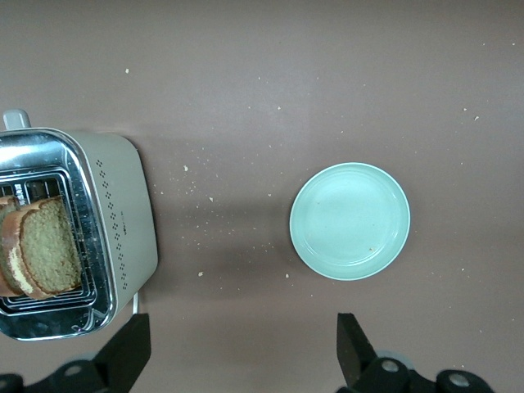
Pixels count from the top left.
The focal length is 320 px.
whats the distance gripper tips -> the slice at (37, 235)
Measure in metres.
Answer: around 0.284 m
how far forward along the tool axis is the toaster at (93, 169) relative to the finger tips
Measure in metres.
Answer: around 0.206 m
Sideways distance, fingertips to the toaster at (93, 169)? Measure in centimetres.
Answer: 18.7 cm left
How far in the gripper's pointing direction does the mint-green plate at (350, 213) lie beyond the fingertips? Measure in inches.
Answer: around 14.6 in
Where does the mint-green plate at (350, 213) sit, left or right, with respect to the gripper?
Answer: right
